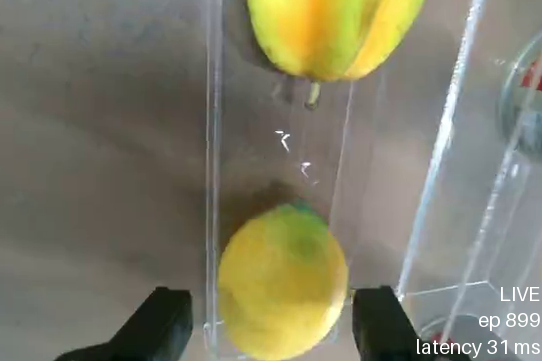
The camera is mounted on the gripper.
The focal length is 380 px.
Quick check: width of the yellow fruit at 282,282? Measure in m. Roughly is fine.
0.06 m.
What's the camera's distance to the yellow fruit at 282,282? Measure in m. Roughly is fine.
0.16 m.
